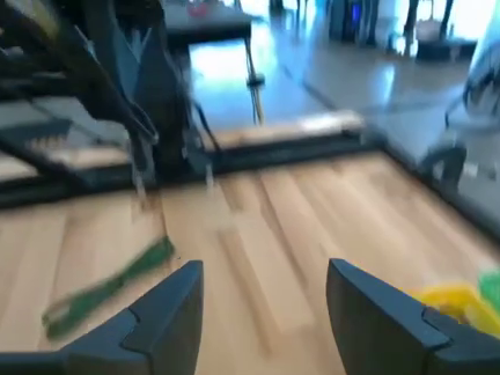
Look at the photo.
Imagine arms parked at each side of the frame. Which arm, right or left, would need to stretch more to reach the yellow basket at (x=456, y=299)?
Left.
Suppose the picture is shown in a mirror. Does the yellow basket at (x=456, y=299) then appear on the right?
No.
